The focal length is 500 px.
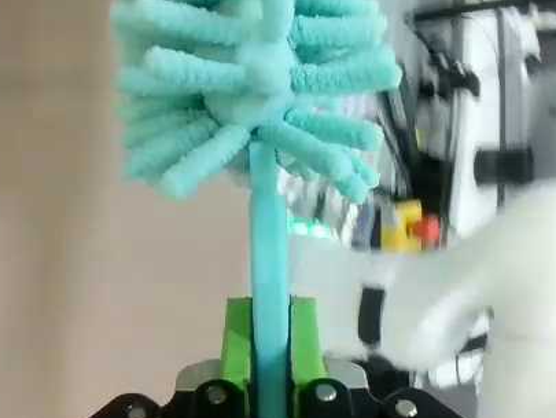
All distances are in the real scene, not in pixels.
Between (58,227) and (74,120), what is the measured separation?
0.219 feet

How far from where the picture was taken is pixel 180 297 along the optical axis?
0.356 m

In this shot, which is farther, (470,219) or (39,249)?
(470,219)

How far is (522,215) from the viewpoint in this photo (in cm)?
38.3

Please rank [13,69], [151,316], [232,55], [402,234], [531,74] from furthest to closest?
[531,74] > [402,234] > [151,316] > [13,69] > [232,55]

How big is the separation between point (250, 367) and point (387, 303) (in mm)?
338

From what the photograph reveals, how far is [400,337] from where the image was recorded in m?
0.422

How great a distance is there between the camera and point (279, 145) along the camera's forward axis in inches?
4.83

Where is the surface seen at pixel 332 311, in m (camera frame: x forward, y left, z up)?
(0.478, -0.054, -0.100)

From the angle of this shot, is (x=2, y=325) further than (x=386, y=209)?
No

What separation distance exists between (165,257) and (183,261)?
16 millimetres

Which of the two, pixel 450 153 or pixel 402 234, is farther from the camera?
pixel 450 153

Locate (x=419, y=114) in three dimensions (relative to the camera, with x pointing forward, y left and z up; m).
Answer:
(0.915, -0.271, 0.179)

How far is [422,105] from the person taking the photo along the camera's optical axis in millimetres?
915

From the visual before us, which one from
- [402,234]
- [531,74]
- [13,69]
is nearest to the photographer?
[13,69]

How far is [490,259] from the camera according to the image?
387mm

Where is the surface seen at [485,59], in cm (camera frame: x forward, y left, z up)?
(92.2, -42.2, 30.0)

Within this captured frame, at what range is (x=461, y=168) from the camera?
851mm

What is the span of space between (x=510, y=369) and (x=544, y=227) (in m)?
0.120

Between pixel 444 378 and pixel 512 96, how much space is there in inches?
24.94

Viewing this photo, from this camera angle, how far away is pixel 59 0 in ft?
0.885

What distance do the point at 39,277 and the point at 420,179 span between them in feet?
2.371

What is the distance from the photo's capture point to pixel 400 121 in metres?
0.825
